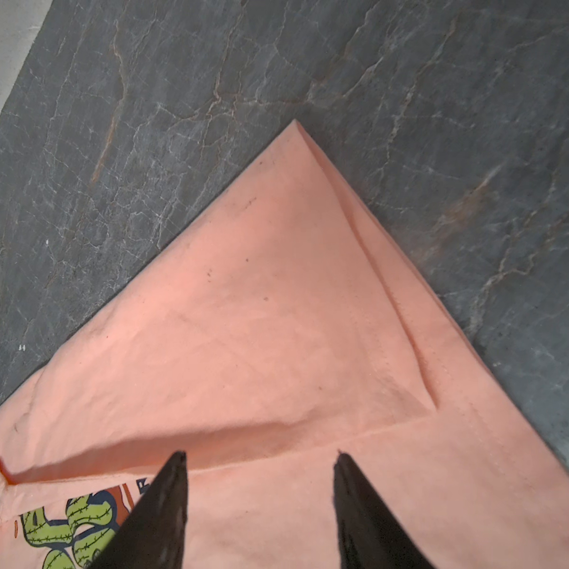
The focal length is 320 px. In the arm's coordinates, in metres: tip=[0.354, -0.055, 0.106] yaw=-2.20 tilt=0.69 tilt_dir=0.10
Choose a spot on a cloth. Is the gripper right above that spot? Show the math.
Cloth: at (279, 348)
Going straight down, the gripper lands at: (337, 386)
Gap right in the image ~ -0.035 m
Gap up in the image ~ 0.018 m
Image right, in the arm's axes = (cos(yaw), sin(yaw)) = (cos(-2.20), sin(-2.20)) = (-0.589, -0.808)
Image up, in the arm's axes = (-sin(yaw), cos(yaw)) = (0.808, -0.589)
Move = gap right * image right + gap up * image up = -0.035 * (-0.589, -0.808) + 0.018 * (0.808, -0.589) = (0.035, 0.018) m
Target = tip + move = (0.354, -0.055) + (0.035, 0.018) = (0.389, -0.037) m
Distance to move = sqrt(0.035**2 + 0.018**2) = 0.039 m
Lined up (within 0.02 m)? 0.039 >= 0.02, so no
